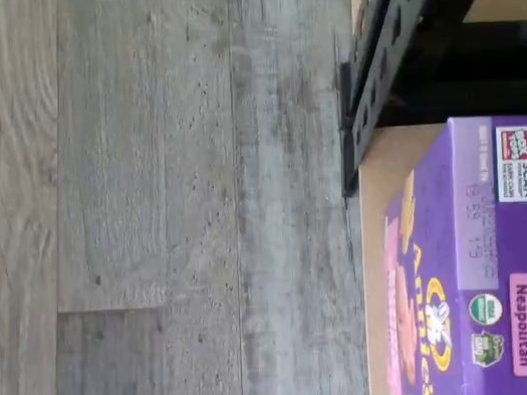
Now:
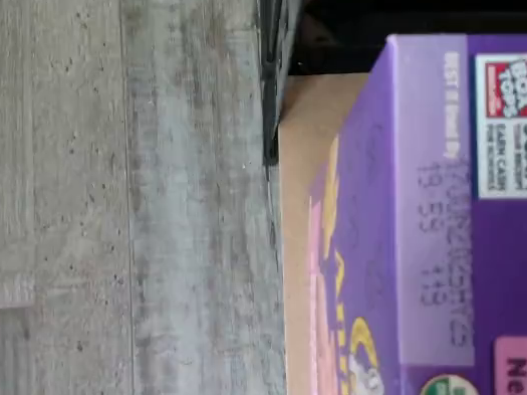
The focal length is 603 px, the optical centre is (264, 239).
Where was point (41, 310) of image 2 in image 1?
[171, 310]
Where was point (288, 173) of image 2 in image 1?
[367, 201]
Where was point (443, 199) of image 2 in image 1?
[479, 202]
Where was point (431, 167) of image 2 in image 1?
[473, 186]
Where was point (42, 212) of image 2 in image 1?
[171, 234]
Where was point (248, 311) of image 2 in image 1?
[332, 312]
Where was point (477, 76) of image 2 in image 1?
[497, 138]
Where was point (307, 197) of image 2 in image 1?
[382, 218]
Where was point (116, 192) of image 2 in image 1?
[228, 219]
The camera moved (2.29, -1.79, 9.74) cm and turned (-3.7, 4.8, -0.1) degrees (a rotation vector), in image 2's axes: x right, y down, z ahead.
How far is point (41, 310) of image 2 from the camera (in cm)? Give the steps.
Same point in image 1: (171, 310)
Lens distortion: small
With the camera's turn undone = (171, 310) rotated by (3.7, -4.8, 0.1) degrees = (119, 271)
Shift in x = 119 - 41 = 78 px
Pixels from centre = 119 - 264 = -145 px
Depth = (focal length × move right - pixels from centre × move ahead) / shift = (603 × 2.29 - (-145) × 9.74) / 78 = (1380.87 - (-1412.3)) / 78 = 2793.17 / 78 = 35.8 cm
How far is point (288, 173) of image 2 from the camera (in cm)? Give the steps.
Same point in image 1: (367, 201)
Lens distortion: small
With the camera's turn undone = (367, 201) rotated by (3.7, -4.8, 0.1) degrees = (316, 162)
Shift in x = 316 - 288 = 28 px
Pixels from centre = 316 - 264 = 52 px
Depth = (focal length × move right - pixels from centre × move ahead) / shift = (603 × 2.29 - 52 × 9.74) / 28 = (1380.87 - 506.48) / 28 = 874.39 / 28 = 31.2 cm
